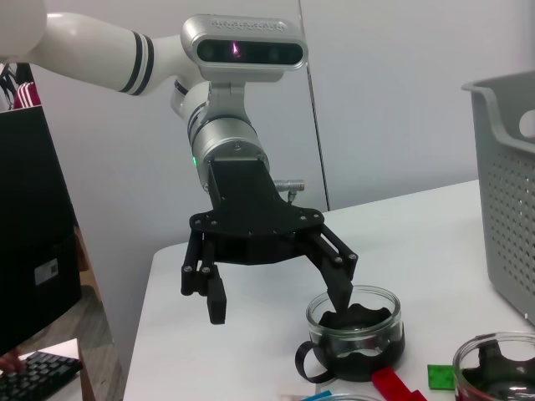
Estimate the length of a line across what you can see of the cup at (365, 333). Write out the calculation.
Real span ≈ 7.3 cm
Edges: (309, 335), (403, 332)
Apparent span = √((403 − 309)² + (335 − 332)²) = 94 px
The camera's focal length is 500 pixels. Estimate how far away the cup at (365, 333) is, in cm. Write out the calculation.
Distance = focal length × real span ÷ apparent span = 500 × 7.3 ÷ 94 = 38.8 cm
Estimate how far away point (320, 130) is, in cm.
83.9
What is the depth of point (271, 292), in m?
0.577
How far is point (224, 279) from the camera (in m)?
0.634
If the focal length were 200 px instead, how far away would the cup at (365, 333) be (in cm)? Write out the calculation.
Distance = focal length × real span ÷ apparent span = 200 × 7.3 ÷ 94 = 15.5 cm
